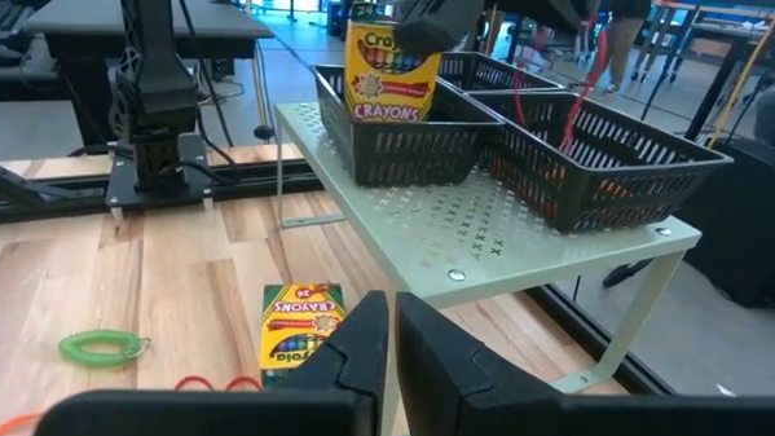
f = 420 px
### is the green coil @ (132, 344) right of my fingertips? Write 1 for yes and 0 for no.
0

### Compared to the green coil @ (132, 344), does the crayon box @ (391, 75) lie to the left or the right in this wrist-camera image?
Right

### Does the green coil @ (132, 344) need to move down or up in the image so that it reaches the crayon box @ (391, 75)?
Up

